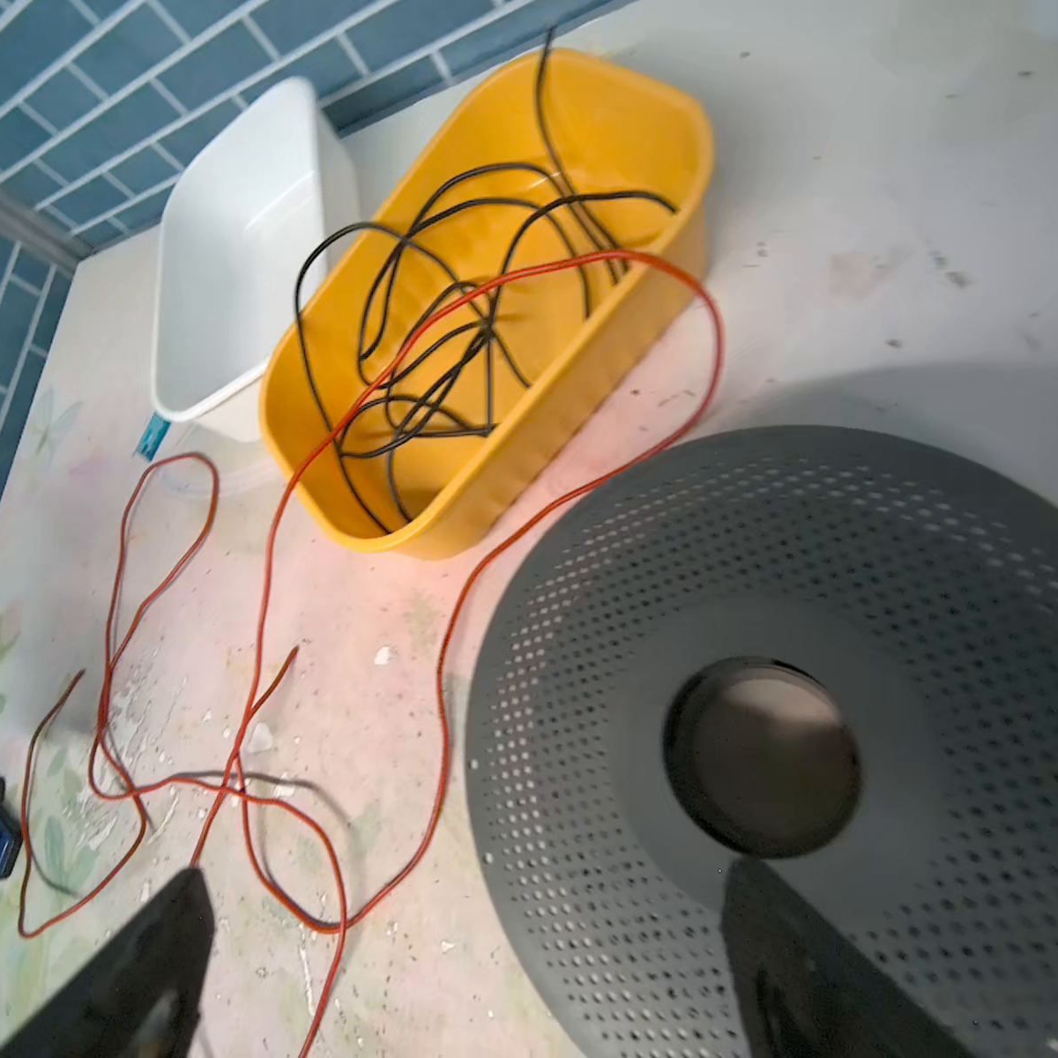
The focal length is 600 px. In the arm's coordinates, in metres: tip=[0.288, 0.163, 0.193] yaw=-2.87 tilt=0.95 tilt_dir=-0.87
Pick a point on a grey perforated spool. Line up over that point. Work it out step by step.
Grey perforated spool: at (1042, 872)
Going straight down, the gripper lands at: (641, 847)
Error right in the image ≈ 0.096 m
Error up in the image ≈ -0.003 m
Image right, in the arm's axes = (cos(yaw), sin(yaw)) = (cos(-2.87), sin(-2.87)) = (-0.963, -0.268)
Image up, in the arm's axes = (-sin(yaw), cos(yaw)) = (0.268, -0.963)
Move = error right · image right + error up · image up = 0.096 · (-0.963, -0.268) + (-0.003) · (0.268, -0.963) = (-0.093, -0.023) m
Goal = tip + move = (0.288, 0.163) + (-0.093, -0.023) = (0.195, 0.140) m
Distance to move = √((-0.093)² + (-0.023)²) = 0.096 m
Lined up to begin with (within 0.02 m)? 0.096 ≥ 0.02, so no
